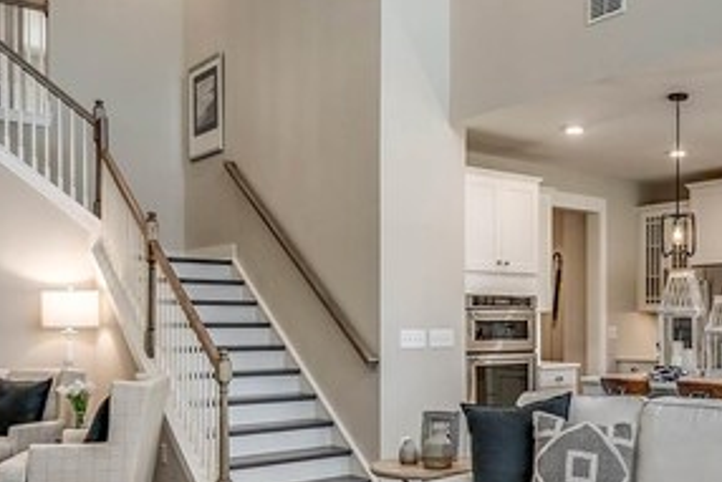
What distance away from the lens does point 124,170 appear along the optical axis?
862cm

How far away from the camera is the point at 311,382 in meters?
6.48

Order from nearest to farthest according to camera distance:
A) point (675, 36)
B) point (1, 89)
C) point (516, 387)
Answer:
point (675, 36) → point (516, 387) → point (1, 89)

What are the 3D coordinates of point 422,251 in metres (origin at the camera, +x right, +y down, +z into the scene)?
(0.47, 0.08, 5.96)

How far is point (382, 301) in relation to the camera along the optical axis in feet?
18.8

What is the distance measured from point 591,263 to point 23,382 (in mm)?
5228

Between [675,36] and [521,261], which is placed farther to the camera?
[521,261]

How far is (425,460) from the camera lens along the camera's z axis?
3.73 meters

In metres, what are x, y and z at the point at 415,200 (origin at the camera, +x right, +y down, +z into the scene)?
(0.41, -0.28, 5.94)

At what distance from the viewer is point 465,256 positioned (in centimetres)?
634

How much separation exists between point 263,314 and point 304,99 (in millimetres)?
1837

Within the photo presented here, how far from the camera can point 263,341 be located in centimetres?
691

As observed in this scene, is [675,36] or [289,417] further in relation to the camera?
[289,417]

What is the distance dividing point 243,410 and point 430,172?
2.21 m

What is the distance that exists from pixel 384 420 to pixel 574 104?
254 centimetres

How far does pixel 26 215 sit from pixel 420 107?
3383 mm

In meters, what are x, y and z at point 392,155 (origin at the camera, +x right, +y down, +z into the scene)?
(0.25, -0.59, 5.85)

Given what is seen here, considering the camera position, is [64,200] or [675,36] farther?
[64,200]

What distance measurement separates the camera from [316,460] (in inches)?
230

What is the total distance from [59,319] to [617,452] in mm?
5119

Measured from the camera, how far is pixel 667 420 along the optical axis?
9.98ft

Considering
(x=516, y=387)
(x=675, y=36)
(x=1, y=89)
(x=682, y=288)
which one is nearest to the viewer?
(x=675, y=36)

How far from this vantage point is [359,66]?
6.13 m
